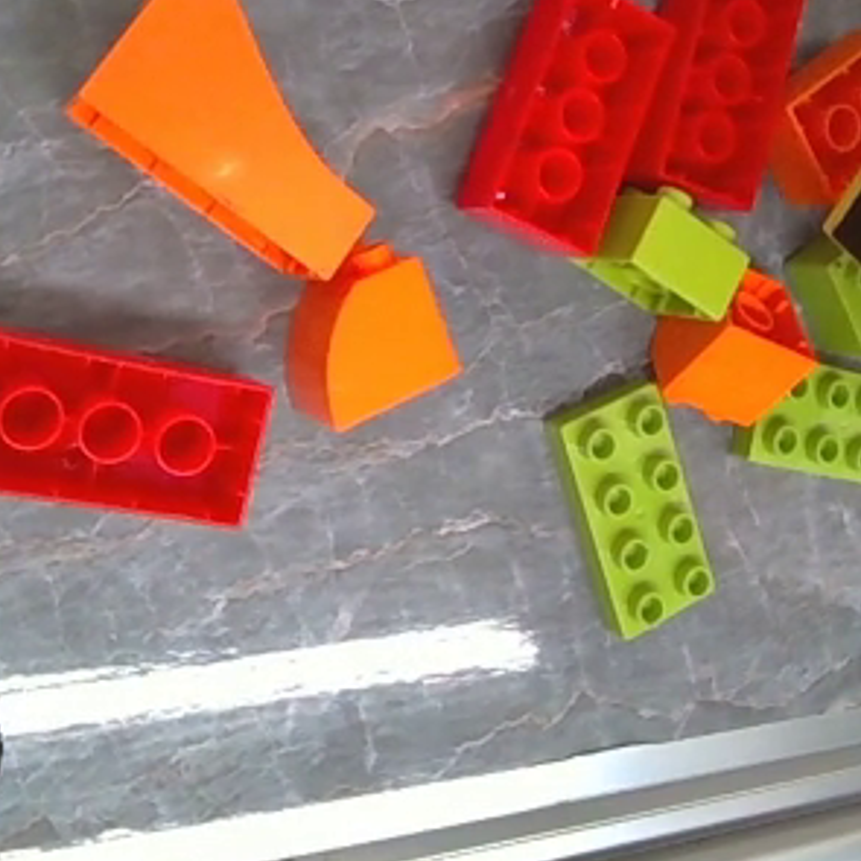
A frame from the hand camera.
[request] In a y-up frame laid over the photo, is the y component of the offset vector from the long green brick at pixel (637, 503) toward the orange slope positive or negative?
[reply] Positive.
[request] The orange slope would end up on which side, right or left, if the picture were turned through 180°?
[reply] Right.
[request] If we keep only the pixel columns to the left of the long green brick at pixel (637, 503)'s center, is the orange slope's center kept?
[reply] Yes.
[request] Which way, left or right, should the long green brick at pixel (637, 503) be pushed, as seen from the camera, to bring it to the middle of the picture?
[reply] Left.
